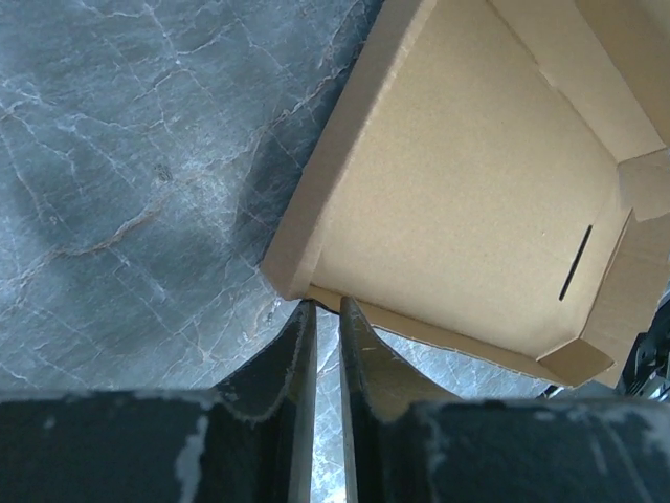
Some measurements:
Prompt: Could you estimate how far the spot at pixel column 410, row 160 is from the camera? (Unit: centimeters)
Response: 18.4

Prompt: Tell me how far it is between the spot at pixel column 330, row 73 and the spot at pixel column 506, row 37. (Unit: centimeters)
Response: 8.9

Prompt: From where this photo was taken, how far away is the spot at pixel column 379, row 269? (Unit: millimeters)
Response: 189

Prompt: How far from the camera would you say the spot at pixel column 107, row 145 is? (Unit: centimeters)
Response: 12.7

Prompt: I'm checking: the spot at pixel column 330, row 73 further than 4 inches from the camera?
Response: yes

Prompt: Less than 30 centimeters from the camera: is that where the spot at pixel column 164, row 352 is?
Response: yes

